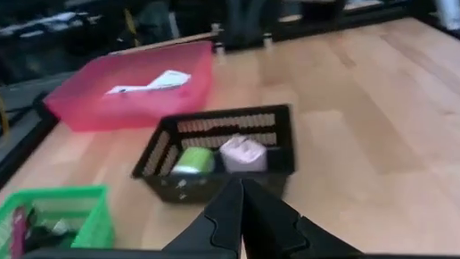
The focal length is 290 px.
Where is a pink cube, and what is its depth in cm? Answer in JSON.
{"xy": [242, 153], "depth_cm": 28.6}
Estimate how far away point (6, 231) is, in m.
0.276
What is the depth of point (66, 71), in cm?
356.5
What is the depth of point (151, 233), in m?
0.285
